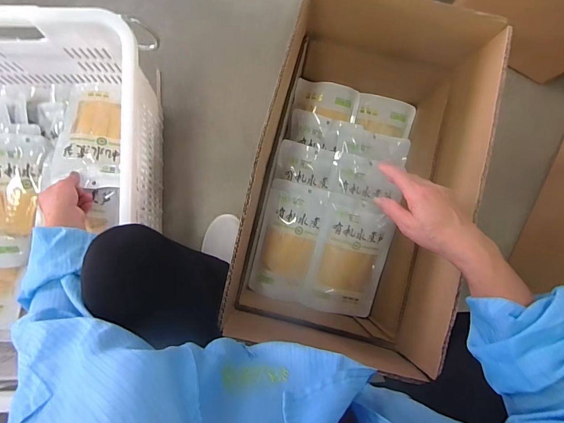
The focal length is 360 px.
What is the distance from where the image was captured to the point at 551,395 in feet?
1.178

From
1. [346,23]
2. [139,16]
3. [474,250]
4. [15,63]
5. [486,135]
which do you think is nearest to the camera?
[474,250]

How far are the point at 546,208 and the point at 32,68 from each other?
1119mm

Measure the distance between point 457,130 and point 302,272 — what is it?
40.5 cm

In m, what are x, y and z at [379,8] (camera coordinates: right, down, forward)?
(0.152, -0.316, 0.562)

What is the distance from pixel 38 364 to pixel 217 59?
2.391 feet

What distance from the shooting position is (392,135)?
828 millimetres

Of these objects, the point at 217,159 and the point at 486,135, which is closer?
the point at 486,135

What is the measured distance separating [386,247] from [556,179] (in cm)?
42.4

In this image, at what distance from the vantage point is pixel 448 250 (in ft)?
1.315

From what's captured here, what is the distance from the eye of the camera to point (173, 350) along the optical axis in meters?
0.293

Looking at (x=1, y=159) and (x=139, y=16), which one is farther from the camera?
(x=139, y=16)

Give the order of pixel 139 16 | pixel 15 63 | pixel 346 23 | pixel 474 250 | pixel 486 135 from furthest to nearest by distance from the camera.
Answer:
1. pixel 139 16
2. pixel 15 63
3. pixel 346 23
4. pixel 486 135
5. pixel 474 250

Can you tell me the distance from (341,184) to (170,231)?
1.301 ft

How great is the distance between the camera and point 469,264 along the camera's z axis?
0.392m

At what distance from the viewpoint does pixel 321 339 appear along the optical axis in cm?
63.2

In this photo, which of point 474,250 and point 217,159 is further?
point 217,159

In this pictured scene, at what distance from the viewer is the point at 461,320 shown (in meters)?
0.498

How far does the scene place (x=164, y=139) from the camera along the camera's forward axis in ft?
2.692

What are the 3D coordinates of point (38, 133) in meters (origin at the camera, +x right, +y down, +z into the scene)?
(-0.467, -0.150, 0.691)

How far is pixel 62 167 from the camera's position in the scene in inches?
25.46

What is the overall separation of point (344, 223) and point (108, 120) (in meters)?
0.505

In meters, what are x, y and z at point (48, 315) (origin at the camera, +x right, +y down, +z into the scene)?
(-0.257, 0.114, 0.397)
